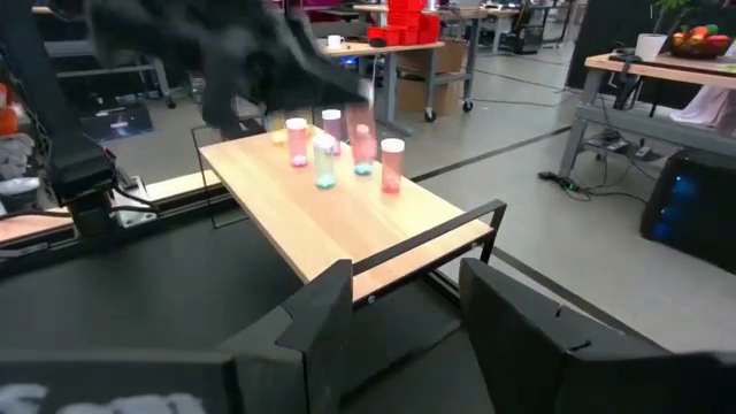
Check whether the end effector's approach axis comes within 1 cm of the pink bottle at pixel (392, 145). (yes/no)
Answer:
no
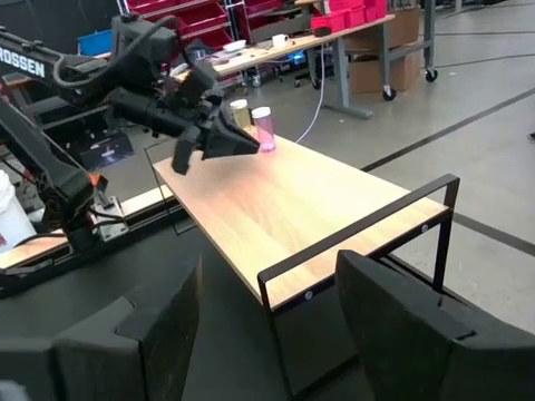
Check whether the end effector's approach axis comes within 5 cm of the bottle at pixel (262, 111). (yes/no)
Answer:
yes
